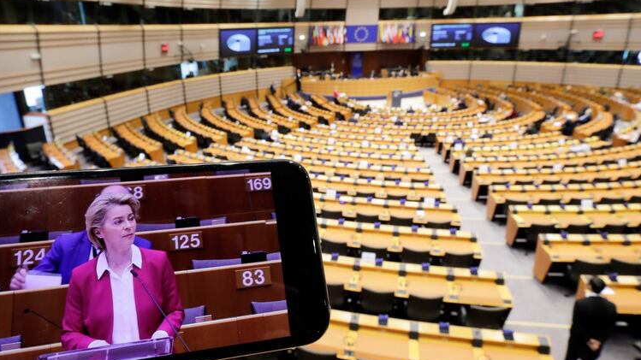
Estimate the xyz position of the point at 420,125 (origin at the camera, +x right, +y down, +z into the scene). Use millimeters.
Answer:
(4642, -2545, 18153)

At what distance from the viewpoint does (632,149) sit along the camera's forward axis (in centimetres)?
1266

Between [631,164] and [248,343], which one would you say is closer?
[248,343]

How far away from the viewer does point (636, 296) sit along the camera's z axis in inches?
219

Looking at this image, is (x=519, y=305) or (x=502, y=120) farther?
(x=502, y=120)

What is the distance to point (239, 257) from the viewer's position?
4.87 ft

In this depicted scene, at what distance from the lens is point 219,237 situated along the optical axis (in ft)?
4.97

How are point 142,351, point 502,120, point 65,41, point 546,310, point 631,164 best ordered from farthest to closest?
point 502,120
point 65,41
point 631,164
point 546,310
point 142,351

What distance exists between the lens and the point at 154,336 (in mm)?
1250

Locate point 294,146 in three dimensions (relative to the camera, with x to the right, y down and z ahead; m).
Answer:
(-0.94, -1.21, 14.09)

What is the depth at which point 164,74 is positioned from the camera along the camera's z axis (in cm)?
2097

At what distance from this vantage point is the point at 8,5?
497 inches

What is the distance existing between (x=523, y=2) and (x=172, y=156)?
26354 millimetres

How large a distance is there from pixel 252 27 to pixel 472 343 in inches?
948

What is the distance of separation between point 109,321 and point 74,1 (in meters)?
18.2

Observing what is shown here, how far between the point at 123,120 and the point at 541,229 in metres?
17.4

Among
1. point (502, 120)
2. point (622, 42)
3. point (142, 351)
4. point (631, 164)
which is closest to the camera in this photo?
point (142, 351)

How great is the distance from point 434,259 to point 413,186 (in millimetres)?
3323

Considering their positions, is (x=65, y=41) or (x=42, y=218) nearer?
(x=42, y=218)

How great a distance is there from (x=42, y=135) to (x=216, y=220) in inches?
619

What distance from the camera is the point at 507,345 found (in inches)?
177

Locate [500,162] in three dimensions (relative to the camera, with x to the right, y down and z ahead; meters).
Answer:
(5.46, -0.55, 11.93)

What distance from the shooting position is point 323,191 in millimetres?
9652
